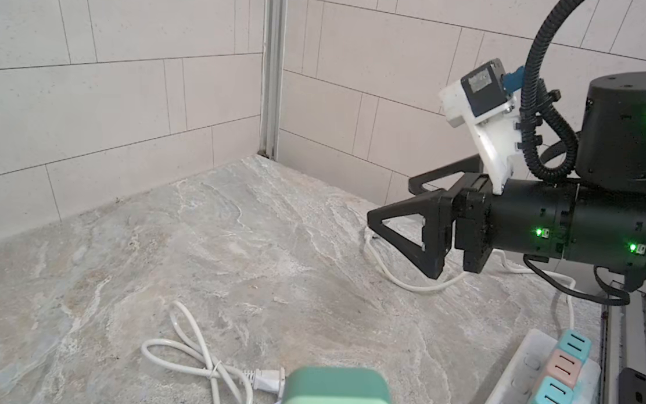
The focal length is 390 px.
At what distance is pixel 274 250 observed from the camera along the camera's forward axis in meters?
0.58

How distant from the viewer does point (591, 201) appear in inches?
11.13

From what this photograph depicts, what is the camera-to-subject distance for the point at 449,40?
0.68 m

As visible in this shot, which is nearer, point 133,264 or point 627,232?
point 627,232

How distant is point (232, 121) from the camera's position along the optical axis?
2.801ft

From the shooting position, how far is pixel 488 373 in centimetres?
43.0

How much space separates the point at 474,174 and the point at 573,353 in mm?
204

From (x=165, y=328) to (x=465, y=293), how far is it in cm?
40.3

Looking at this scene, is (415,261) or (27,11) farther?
(27,11)

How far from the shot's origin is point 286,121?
0.93 meters

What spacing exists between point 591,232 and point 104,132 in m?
0.66

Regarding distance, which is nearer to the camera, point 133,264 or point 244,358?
point 244,358

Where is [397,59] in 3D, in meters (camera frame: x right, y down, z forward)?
(0.136, -0.241, 0.742)

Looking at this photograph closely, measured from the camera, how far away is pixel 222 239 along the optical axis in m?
0.59

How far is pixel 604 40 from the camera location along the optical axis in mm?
569

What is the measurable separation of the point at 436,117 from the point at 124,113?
21.20 inches

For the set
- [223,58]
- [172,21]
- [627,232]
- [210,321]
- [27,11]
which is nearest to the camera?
[627,232]

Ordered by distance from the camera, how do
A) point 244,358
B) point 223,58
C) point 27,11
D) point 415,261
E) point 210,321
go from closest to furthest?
point 415,261 → point 244,358 → point 210,321 → point 27,11 → point 223,58

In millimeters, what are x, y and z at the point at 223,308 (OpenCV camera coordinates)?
(-122, 124, 467)

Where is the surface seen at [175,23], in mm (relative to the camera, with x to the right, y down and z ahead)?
(-248, -275, 683)

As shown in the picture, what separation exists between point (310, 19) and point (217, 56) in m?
0.20

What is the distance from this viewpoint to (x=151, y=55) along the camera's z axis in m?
0.67

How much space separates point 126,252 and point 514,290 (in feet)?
1.86
